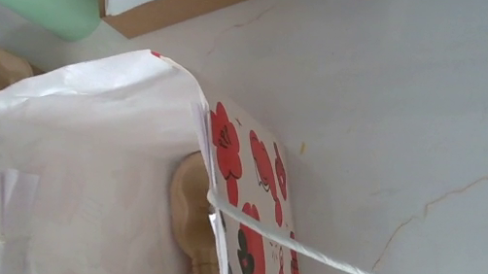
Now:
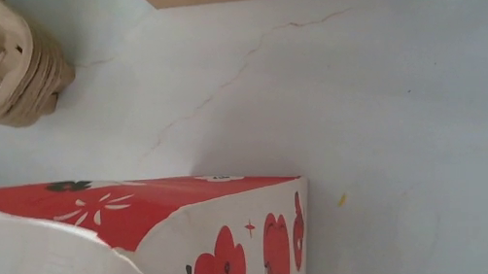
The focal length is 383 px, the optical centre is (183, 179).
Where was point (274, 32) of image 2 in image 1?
[223, 35]
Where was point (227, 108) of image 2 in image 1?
hidden
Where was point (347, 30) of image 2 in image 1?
[277, 20]
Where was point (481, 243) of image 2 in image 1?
[415, 153]
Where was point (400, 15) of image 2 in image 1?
[312, 1]
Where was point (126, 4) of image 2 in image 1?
[104, 41]
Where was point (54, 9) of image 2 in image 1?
[46, 58]
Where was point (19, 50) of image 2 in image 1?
hidden
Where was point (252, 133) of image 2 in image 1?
hidden
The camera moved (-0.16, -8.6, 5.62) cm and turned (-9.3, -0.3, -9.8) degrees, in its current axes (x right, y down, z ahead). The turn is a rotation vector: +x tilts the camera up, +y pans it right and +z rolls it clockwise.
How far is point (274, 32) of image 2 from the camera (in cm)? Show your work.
Same point in image 1: (223, 35)
Lens distortion: small
With the camera's turn undone = (223, 35) rotated by (9.3, 0.3, 9.8) degrees = (260, -31)
Shift in y = -31 - 32 = -63 px
Pixels from centre = -31 - 179 = -210 px
Depth = (focal length × move down - pixels from centre × move ahead) / shift = (383 × (-8.6) - (-210) × 5.62) / (-63) = (-3293.8 - (-1180.2)) / (-63) = -2113.6 / (-63) = 33.5 cm
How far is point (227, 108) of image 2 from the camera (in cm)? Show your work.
Same point in image 1: hidden, so can't triangulate
Depth by eye ≈ 34.7 cm
